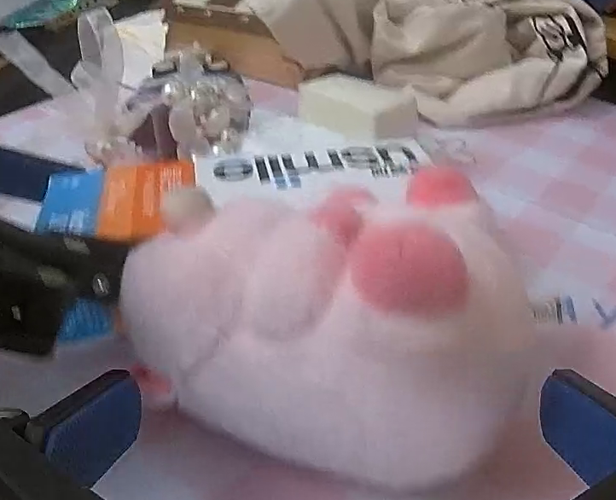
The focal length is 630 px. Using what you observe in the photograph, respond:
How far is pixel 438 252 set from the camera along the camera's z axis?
0.424 feet

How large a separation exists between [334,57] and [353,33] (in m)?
0.020

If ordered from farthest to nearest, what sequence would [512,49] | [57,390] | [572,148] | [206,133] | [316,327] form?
[512,49] > [572,148] > [206,133] > [57,390] > [316,327]

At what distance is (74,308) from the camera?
0.507 feet

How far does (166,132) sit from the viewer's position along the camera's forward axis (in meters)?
0.287

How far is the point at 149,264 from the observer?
15.2cm

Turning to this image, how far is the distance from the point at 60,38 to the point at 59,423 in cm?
42.9

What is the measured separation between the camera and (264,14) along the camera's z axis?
1.132 feet

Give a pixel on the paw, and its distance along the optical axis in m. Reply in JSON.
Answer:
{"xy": [350, 322], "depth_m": 0.132}

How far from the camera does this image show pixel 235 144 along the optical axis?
281 millimetres

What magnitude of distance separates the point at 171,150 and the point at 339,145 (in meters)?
0.076

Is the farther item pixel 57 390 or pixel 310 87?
pixel 310 87

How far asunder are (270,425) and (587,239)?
18.1cm

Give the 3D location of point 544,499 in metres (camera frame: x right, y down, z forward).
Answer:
(0.064, 0.069, 0.156)

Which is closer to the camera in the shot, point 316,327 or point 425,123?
point 316,327

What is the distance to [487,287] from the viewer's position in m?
0.132

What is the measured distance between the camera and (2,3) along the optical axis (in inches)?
16.58

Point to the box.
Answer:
[154,194]

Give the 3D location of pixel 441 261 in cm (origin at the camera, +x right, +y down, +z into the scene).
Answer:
(2.7, 0.2, 12.9)
